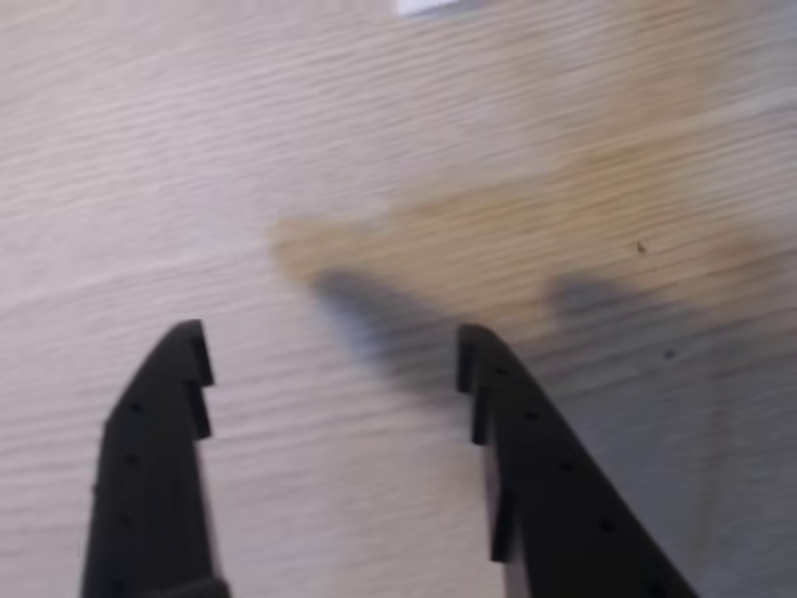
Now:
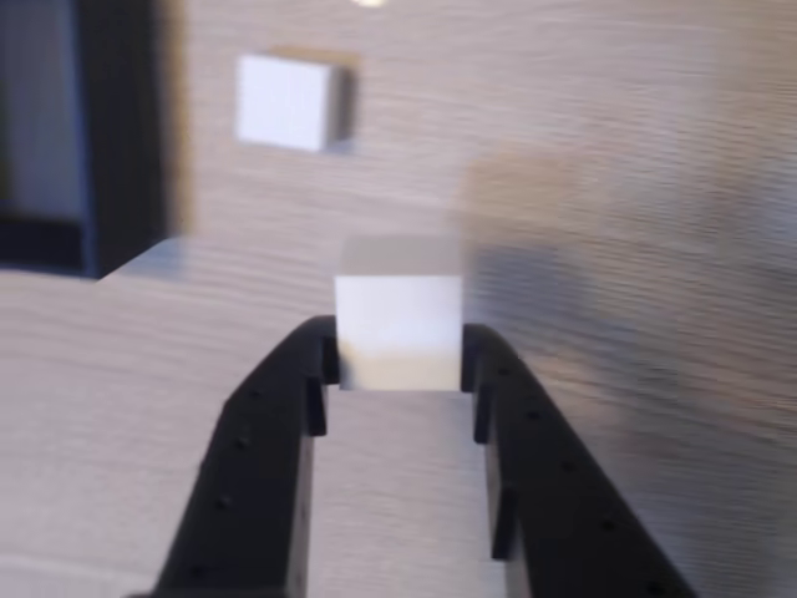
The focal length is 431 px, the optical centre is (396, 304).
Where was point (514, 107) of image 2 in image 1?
[60, 102]
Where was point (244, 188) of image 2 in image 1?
out of view
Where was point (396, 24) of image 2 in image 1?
out of view
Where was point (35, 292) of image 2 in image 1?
out of view
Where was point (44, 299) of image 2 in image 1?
out of view
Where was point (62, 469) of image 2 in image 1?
out of view
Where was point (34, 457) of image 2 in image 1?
out of view
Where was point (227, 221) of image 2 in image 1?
out of view
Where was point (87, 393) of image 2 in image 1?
out of view
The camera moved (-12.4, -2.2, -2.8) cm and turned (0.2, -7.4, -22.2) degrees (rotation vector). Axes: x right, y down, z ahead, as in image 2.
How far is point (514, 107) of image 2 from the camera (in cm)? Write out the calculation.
Match in image 1: (60, 102)
Lens distortion: small
Without the rotation = (60, 102) rotated by (-0.2, 7.4, 22.2) degrees = (231, 25)
Shift in x = 231 − 514 = -283 px
Pixels from centre = 231 − 396 = -165 px
Depth = (focal length × move right − pixels from centre × move ahead) ÷ shift = (431 × (-12.4) − (-165) × (-2.8)) ÷ (-283) = (-5344.4 − 462) ÷ (-283) = -5806.4 ÷ (-283) = 20.5 cm
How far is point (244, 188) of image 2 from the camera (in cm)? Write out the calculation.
Match in image 1: out of view, so can't triangulate
Estimated depth ≈ 22.4 cm
